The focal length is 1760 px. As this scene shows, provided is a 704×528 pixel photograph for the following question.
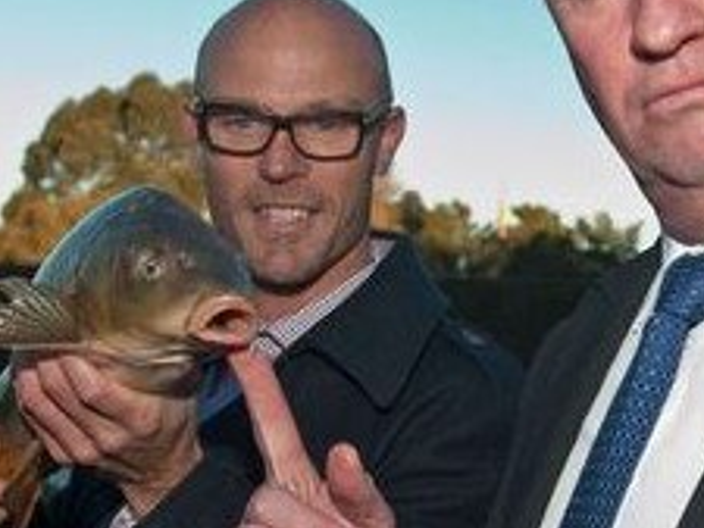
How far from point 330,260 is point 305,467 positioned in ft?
3.20

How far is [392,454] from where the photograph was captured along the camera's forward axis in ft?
9.06

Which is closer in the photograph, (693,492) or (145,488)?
(693,492)

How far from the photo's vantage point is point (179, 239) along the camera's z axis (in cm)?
218

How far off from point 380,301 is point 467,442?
1.01ft

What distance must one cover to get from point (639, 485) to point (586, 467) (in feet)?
0.34

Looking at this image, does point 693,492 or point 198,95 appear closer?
point 693,492

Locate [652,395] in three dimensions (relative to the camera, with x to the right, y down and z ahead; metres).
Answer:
(0.34, 0.15, 2.00)

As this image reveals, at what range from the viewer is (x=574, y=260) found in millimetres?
50742

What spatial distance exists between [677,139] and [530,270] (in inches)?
1933

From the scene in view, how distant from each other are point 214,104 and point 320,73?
0.66 feet

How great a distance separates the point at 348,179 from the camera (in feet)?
10.1

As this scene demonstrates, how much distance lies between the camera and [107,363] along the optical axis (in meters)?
2.20

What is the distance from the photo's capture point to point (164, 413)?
2275mm

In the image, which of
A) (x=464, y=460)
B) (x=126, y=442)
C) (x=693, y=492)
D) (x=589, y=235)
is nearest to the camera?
(x=693, y=492)

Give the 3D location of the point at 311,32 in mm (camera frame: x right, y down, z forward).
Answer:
(-69, -398, 3056)

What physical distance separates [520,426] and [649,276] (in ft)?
0.90

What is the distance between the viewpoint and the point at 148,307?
215cm

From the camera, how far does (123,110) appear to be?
5008 centimetres

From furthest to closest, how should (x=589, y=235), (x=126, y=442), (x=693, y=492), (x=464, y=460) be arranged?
(x=589, y=235) → (x=464, y=460) → (x=126, y=442) → (x=693, y=492)

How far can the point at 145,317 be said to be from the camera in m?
2.15

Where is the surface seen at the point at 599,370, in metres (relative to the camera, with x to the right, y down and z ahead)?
(0.33, 0.14, 2.30)

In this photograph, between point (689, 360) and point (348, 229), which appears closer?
point (689, 360)
